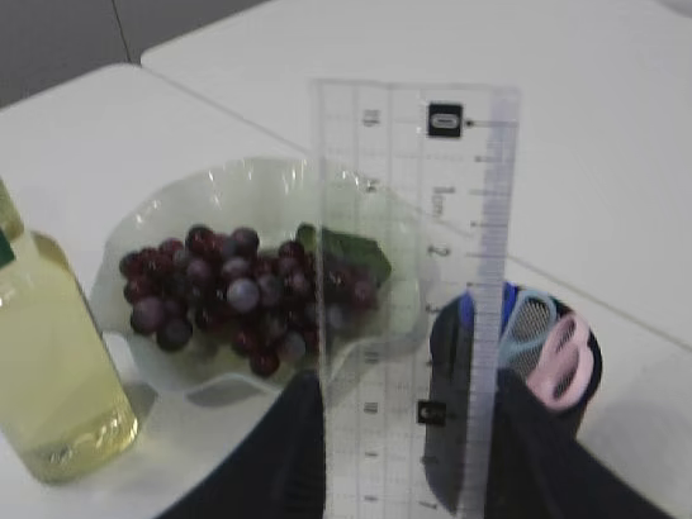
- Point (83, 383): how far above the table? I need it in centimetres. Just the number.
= 6.5
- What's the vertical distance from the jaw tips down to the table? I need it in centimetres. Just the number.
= 23.9
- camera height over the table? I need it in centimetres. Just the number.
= 34.0
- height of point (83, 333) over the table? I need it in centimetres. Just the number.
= 9.3
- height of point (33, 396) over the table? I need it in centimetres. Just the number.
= 7.5
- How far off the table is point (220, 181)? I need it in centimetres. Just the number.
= 4.5
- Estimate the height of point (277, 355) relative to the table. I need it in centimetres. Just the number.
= 3.2
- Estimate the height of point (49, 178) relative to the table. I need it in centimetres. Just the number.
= 0.0
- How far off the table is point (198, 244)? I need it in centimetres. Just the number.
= 7.4
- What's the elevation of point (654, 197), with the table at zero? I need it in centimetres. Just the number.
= 0.0
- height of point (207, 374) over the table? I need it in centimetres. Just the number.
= 3.3
